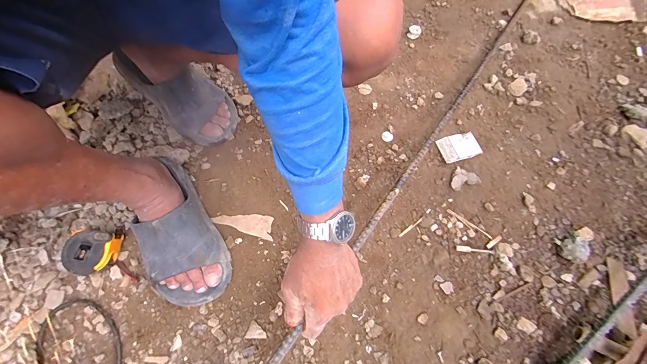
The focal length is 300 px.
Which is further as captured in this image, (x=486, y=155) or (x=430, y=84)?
(x=430, y=84)

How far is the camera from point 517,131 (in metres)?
0.566

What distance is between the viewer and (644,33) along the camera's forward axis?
0.671 metres

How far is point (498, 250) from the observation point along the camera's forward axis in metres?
0.467

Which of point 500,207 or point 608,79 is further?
point 608,79

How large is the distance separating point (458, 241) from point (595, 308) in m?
0.205

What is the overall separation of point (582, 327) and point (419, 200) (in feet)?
0.918

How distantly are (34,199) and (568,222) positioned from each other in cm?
69.4

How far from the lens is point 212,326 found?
44.8 centimetres

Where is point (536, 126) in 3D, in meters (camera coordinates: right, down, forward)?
(0.408, -0.107, 0.567)

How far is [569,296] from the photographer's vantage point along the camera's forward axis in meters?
0.440

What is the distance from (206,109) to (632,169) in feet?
2.573

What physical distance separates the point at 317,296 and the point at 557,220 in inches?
16.66

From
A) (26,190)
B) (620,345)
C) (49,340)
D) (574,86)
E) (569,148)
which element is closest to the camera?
(26,190)

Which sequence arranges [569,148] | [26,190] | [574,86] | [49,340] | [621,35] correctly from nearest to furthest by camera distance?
[26,190] < [49,340] < [569,148] < [574,86] < [621,35]

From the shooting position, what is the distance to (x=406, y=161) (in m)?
0.550

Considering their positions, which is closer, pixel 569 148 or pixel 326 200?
pixel 326 200

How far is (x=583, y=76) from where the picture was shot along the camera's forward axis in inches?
24.80

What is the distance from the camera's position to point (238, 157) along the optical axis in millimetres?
568

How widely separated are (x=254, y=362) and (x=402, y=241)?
0.287m

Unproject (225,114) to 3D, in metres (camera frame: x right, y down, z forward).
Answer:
(-0.192, -0.133, 0.581)

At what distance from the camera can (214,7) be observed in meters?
0.318

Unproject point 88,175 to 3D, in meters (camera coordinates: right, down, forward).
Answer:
(-0.260, -0.008, 0.329)
